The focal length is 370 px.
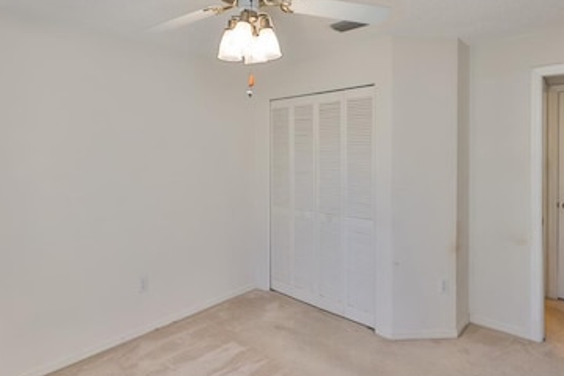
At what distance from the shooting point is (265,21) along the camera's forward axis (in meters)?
1.43

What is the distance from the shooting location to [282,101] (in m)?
3.61

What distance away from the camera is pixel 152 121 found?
2.86m

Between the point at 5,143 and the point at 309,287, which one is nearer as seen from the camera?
the point at 5,143

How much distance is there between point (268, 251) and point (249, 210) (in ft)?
1.51

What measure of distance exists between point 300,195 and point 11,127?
2.40 metres

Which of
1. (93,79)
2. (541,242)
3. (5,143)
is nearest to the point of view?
(5,143)

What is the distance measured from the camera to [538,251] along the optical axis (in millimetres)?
3007

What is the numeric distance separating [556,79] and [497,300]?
202cm

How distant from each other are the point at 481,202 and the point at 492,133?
1.83 feet

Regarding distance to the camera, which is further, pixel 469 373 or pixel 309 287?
pixel 309 287

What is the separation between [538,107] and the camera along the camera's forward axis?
2.88 metres

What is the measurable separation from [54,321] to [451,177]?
303 cm

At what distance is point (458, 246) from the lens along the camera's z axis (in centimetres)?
310

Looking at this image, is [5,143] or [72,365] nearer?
[5,143]

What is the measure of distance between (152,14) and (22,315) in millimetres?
2063

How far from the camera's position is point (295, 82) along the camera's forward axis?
3.48m

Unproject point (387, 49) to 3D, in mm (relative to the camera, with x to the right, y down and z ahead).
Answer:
(786, -1080, 2849)

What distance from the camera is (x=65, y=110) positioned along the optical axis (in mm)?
2327

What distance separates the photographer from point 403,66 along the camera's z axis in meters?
2.87

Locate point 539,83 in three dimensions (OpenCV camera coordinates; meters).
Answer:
(1.84, -0.78, 2.85)

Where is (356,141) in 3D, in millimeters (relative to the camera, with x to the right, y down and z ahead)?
(592, -407, 3153)

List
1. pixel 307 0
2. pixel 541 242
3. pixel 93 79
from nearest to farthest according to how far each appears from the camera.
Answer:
1. pixel 307 0
2. pixel 93 79
3. pixel 541 242
